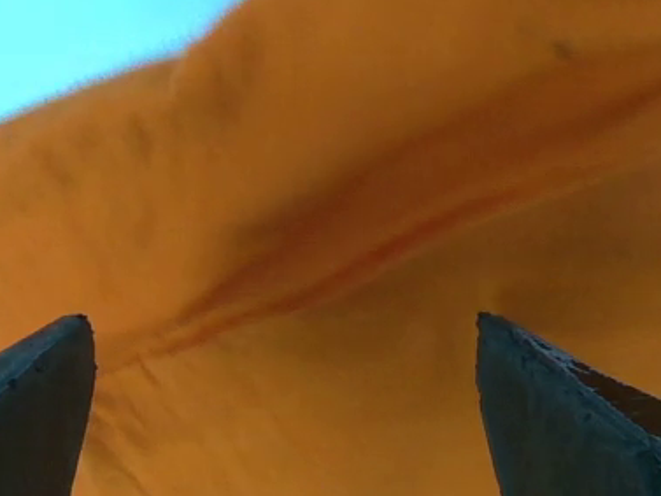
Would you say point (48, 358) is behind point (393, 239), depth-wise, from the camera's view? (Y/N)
N.

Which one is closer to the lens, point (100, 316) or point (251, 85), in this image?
point (251, 85)

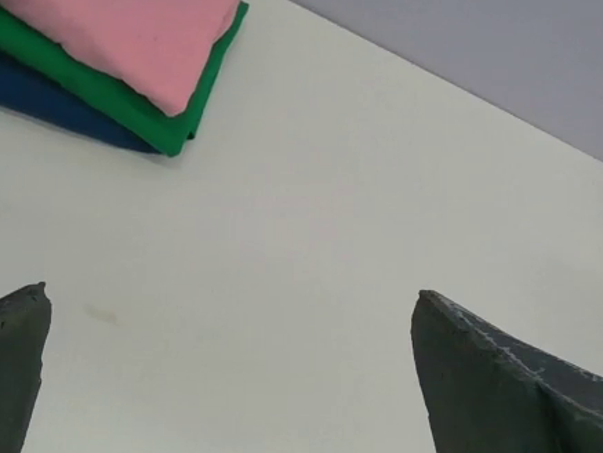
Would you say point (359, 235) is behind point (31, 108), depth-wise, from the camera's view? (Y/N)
Y.

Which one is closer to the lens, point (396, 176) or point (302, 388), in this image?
point (302, 388)

